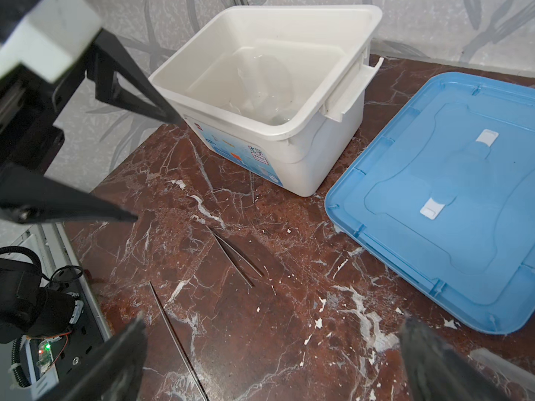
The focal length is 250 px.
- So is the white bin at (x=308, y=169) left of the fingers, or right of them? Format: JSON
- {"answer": "right"}
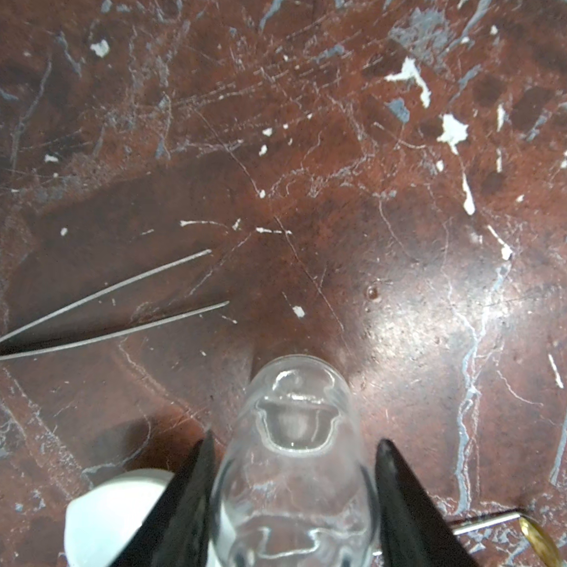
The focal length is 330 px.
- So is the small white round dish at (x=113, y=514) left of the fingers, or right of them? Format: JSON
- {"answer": "left"}
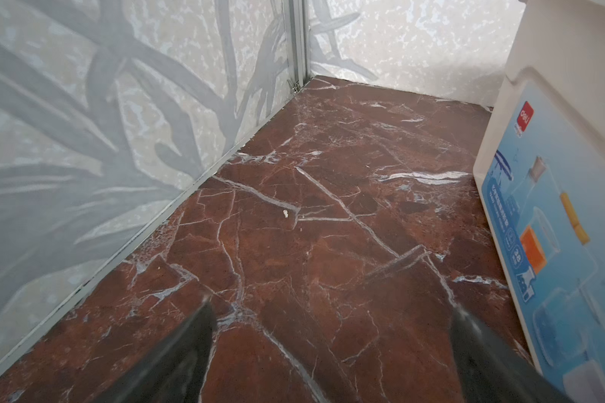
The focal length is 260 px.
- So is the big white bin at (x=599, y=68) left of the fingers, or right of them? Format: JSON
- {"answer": "right"}
